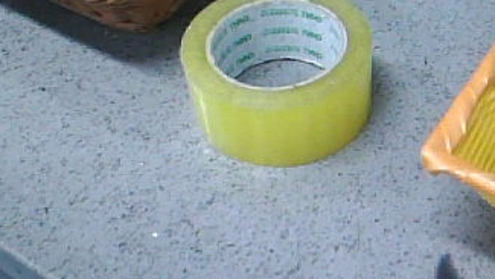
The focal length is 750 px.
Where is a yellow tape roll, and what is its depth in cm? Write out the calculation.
Pixel: (297, 124)
Edges: (186, 74), (370, 74)
Apparent size = 370 − 186 = 184 px
True size ≈ 10.3 cm
Depth = focal length × true size ÷ apparent size = 750 × 10.3 ÷ 184 = 42.0 cm
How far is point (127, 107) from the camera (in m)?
0.474
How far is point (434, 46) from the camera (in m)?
0.493
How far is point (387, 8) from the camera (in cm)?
52.4
